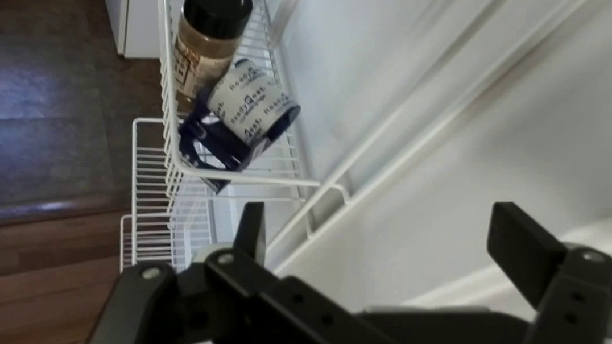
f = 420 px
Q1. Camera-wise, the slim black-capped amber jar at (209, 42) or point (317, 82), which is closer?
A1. the slim black-capped amber jar at (209, 42)

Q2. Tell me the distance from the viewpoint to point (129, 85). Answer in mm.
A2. 1190mm

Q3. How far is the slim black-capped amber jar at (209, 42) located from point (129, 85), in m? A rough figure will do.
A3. 1.02m

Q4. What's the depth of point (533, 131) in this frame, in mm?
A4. 189mm

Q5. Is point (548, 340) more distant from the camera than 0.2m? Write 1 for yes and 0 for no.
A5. 0

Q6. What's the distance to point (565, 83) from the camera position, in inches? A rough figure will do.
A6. 7in

